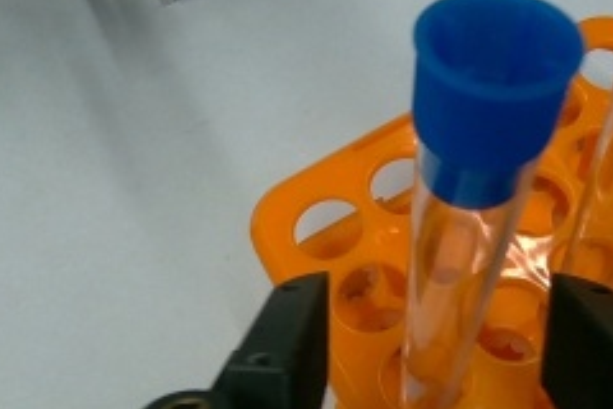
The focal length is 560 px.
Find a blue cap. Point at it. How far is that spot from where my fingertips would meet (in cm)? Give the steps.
Where the fingertips would meet: at (426, 316), depth: about 11.2 cm
Blue cap: at (496, 42), depth: about 5.4 cm
Ahead = object depth - fingertip depth = 5.4 - 11.2 = -5.8 cm
Right of the fingertips: about 0.2 cm
Down from the fingertips: about -3.1 cm
Straight-line distance = sqrt(ahead^2 + right^2 + down^2) = sqrt((-5.8)^2 + 0.2^2 + (-3.1)^2) = 6.6 cm
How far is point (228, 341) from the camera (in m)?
0.180
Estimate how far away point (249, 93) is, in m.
0.230
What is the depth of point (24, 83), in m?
0.249
